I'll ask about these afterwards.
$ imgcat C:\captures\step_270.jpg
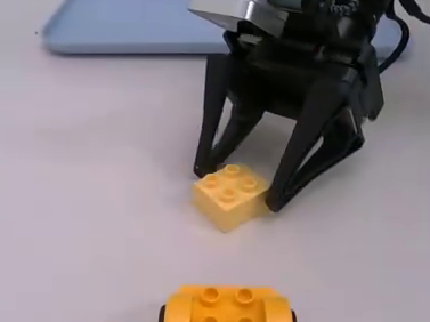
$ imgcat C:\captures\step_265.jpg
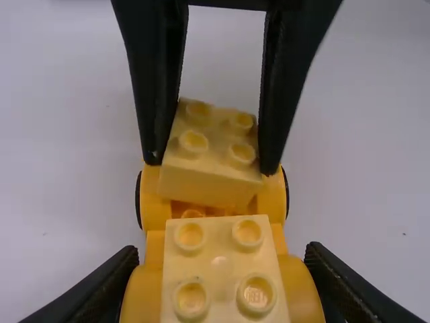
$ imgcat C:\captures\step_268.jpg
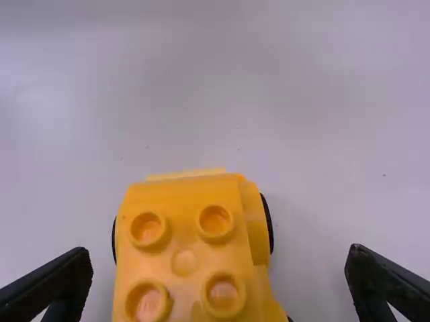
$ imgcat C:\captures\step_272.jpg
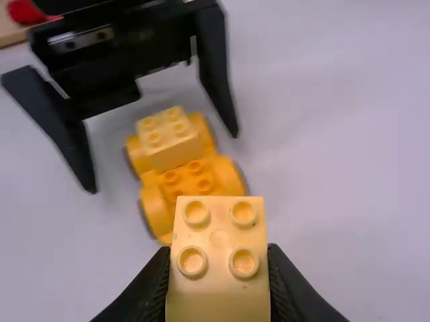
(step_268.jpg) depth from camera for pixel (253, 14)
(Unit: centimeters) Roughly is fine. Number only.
24
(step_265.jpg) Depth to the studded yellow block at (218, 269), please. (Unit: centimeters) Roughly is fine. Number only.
7
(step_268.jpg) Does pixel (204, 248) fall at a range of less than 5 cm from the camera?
no
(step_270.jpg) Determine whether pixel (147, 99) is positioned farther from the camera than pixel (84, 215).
yes
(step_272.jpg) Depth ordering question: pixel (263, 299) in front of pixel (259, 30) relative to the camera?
yes
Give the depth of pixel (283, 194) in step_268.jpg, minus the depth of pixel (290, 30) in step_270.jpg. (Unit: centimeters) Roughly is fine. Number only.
-14
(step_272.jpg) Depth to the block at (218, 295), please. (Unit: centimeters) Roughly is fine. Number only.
8
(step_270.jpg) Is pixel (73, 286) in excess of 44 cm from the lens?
no
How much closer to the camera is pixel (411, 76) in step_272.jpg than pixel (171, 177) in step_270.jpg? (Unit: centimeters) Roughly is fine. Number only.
8
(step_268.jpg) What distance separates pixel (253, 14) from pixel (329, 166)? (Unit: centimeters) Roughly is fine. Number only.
17
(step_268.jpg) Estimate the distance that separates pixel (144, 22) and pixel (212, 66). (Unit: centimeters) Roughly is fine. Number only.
10
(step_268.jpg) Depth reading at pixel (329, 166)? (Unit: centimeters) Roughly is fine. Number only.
15
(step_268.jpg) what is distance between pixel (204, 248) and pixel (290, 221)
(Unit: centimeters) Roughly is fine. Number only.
7
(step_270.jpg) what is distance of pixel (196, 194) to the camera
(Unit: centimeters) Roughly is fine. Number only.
28
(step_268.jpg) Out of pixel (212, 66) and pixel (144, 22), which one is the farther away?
pixel (144, 22)
